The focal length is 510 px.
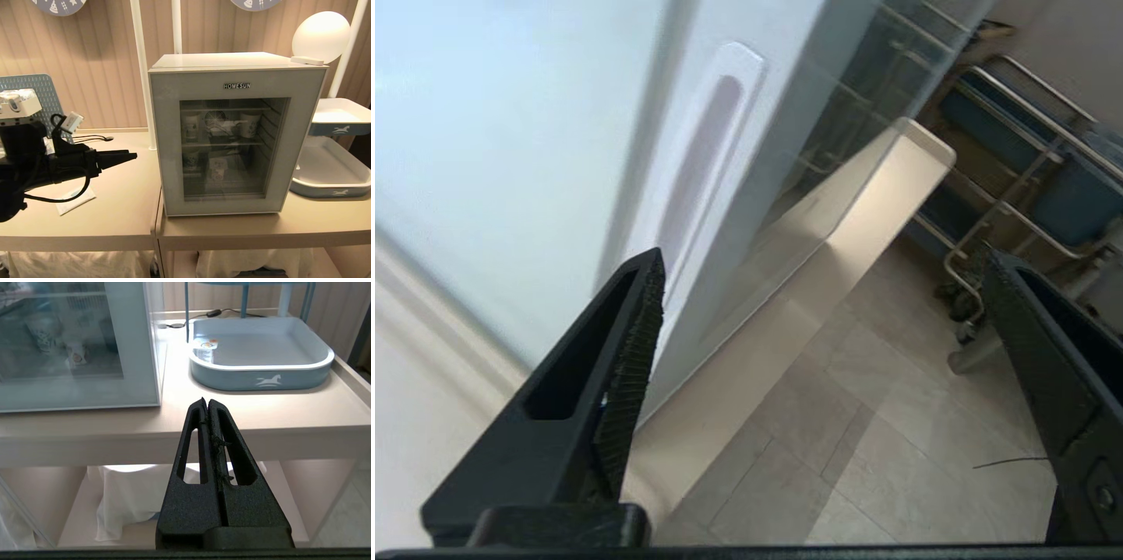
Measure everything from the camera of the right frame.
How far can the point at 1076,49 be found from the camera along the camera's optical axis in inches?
69.76

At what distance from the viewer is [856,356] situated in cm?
176.4

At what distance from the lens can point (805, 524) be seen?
134.3 cm

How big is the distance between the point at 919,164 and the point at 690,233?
78.1 cm

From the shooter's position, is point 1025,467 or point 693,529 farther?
point 1025,467

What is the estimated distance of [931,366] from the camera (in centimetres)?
190.2

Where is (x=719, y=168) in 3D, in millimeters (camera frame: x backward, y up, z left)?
(-194, 42, 11)

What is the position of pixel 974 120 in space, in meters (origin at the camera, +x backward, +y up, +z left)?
(-1.732, 0.554, -0.786)

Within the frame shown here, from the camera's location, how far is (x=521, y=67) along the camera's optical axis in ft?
0.702

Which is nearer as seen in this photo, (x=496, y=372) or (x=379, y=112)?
(x=379, y=112)

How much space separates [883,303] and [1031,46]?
43.96 inches

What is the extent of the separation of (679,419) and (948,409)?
5.383 ft

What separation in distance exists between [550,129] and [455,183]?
0.321 ft

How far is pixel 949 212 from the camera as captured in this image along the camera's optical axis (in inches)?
77.11

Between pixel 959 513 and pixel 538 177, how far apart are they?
5.653ft

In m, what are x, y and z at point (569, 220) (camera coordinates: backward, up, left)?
(-0.251, 0.029, 0.086)

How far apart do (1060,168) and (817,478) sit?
1263 millimetres

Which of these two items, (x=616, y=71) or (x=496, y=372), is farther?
(x=496, y=372)

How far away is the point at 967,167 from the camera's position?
184.4cm

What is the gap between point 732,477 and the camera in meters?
1.341

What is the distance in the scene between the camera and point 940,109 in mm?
1795

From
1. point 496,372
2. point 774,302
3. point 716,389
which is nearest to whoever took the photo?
point 496,372

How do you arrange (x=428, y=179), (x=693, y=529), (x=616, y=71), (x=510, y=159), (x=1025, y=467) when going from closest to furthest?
(x=616, y=71) < (x=510, y=159) < (x=428, y=179) < (x=693, y=529) < (x=1025, y=467)
